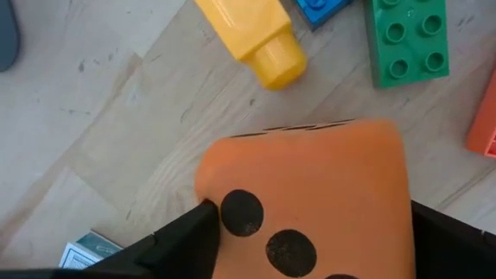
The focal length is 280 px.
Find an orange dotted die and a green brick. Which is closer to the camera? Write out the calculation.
Orange dotted die: pixel (304, 184), depth ≈ 8.3 cm
Green brick: pixel (406, 22), depth ≈ 11.1 cm
Compare the depths: 8.3 < 11.1
Answer: orange dotted die
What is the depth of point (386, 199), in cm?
7.7
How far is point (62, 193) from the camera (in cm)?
17.7
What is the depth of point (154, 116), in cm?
15.5
